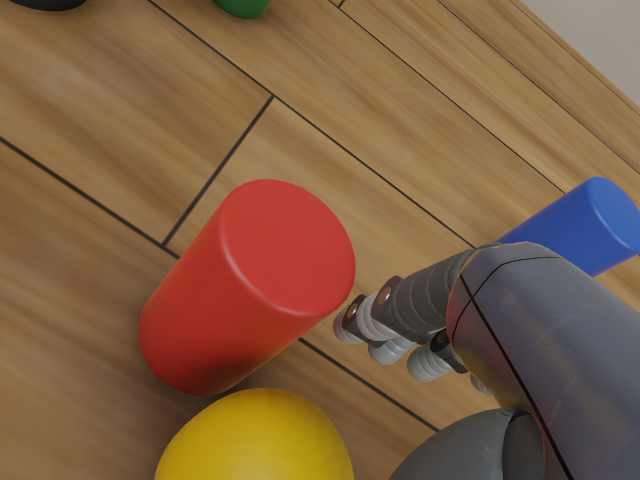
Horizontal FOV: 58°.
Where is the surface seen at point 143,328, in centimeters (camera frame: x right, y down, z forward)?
(-6.9, 3.5, 22.6)

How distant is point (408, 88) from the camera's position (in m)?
0.448

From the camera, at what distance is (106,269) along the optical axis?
241mm

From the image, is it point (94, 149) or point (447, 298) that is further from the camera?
point (94, 149)

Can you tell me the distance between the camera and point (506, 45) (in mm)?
599

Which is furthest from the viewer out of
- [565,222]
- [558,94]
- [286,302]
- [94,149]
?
[558,94]

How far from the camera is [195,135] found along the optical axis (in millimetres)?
305

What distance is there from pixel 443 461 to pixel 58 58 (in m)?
0.270

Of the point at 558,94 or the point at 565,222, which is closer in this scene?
the point at 565,222

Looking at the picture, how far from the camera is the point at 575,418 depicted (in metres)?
0.083

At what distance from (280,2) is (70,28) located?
0.165 metres

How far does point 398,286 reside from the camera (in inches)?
6.92

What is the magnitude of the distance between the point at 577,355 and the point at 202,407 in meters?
0.174

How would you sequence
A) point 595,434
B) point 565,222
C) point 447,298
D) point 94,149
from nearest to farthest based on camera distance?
point 595,434 → point 447,298 → point 94,149 → point 565,222

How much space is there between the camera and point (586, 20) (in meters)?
1.619

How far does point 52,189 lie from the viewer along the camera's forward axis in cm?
24.6

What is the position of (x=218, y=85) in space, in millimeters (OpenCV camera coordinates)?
(-59, -89, 334)

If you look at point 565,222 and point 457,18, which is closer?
point 565,222

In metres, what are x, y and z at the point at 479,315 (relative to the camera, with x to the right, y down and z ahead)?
(0.033, 0.016, 0.119)

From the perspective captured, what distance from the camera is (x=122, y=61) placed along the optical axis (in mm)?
304

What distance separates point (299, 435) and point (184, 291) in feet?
0.199

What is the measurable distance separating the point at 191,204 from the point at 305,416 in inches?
5.27

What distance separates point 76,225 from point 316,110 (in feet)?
0.591
